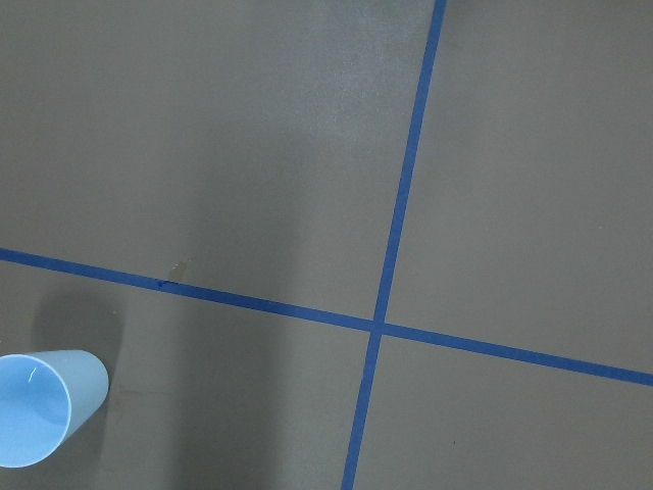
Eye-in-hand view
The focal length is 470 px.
What's the distance to the surface at column 103, row 471 from the camera position?
[a] 21.7 cm
[b] 40.2 cm
[c] 74.6 cm
[d] 138.5 cm
b
What's the 3D distance the surface at column 28, row 154 to the surface at column 446, row 409?
[a] 89.6 cm
[b] 62.0 cm
[c] 42.9 cm
[d] 129.5 cm
c
Please report the distance between the lens and the surface at column 320, row 227.
[a] 41.4 cm
[b] 82.4 cm
a
Distance of the surface at column 423, row 461 from the lens?
[a] 40.4 cm
[b] 134.2 cm
[c] 244.4 cm
[d] 73.7 cm
a
Looking at this photo, what's the depth of the surface at column 28, row 154?
[a] 88.2 cm
[b] 41.4 cm
b
Quick one: depth of the surface at column 446, row 409?
[a] 333.8 cm
[b] 40.7 cm
[c] 165.5 cm
[d] 82.1 cm
b
Estimate the camera's range to the surface at column 78, row 154.
[a] 143.8 cm
[b] 41.5 cm
[c] 77.2 cm
b
Depth of the surface at column 443, row 413 from the viewer?
[a] 62.4 cm
[b] 40.7 cm
b
